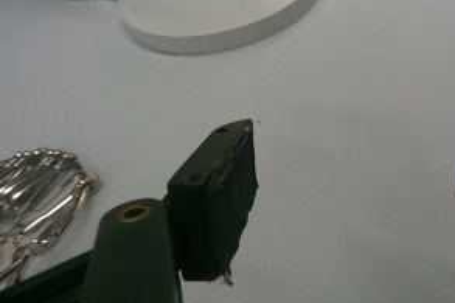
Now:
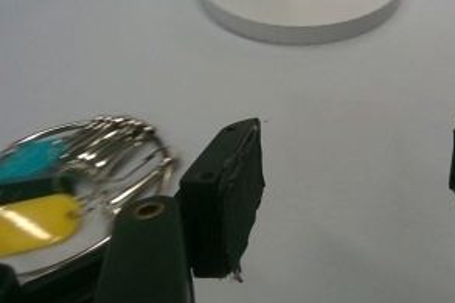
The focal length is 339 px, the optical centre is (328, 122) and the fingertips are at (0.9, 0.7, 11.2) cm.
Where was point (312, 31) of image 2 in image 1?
[232, 35]
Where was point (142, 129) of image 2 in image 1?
[60, 158]
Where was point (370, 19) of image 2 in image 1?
[289, 13]
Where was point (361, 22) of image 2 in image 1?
[279, 17]
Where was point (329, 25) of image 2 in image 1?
[247, 26]
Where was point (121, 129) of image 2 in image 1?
[39, 161]
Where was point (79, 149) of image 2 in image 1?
out of view
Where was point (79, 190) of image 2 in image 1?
out of view
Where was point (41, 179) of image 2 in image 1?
out of view
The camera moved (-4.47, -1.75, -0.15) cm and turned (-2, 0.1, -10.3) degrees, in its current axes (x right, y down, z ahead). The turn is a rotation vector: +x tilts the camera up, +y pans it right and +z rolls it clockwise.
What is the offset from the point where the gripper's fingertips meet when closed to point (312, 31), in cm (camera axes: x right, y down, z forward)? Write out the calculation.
In image 1: (232, 35)
Lens distortion: small
Corrected for the turn = (232, 35) rotated by (2, -0.1, 10.3) degrees = (249, 6)
Disparity in x = 249 - 312 = -63 px
Pixels from centre = 249 - 328 = -79 px
Depth = (focal length × move right - pixels from centre × move ahead) / disparity = (339 × (-4.47) - (-79) × (-0.15)) / (-63) = (-1515.33 - 11.85) / (-63) = -1527.18 / (-63) = 24.2 cm
Right of the camera = (x - centre x) × depth / focal length = (312 - 328) × 24.2 / 339 = -1.1 cm
Down from the camera = (y - centre y) × depth / focal length = (31 - 122) × 24.2 / 339 = -6.5 cm
From the fingertips = (right, down, depth) - fingertips = (-1.1, -6.5, 24.2) - (0.9, 0.7, 11.2) = (-2.0, -7.2, 13.0) cm
Between the fingers? no
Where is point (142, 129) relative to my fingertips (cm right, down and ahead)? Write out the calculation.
In image 1: (60, 158)
Lens distortion: small
Corrected for the turn = (60, 158) rotated by (2, -0.1, 10.3) degrees = (58, 98)
Disparity in x = 58 - 142 = -84 px
Pixels from centre = 58 - 328 = -270 px
Depth = (focal length × move right - pixels from centre × move ahead) / disparity = (339 × (-4.47) - (-270) × (-0.15)) / (-84) = (-1515.33 - 40.5) / (-84) = -1555.83 / (-84) = 18.5 cm
Right of the camera = (x - centre x) × depth / focal length = (142 - 328) × 18.5 / 339 = -10.2 cm
Down from the camera = (y - centre y) × depth / focal length = (129 - 122) × 18.5 / 339 = 0.4 cm
From the fingertips = (right, down, depth) - fingertips = (-10.2, 0.4, 18.5) - (0.9, 0.7, 11.2) = (-11.1, -0.3, 7.3) cm
Between the fingers? no
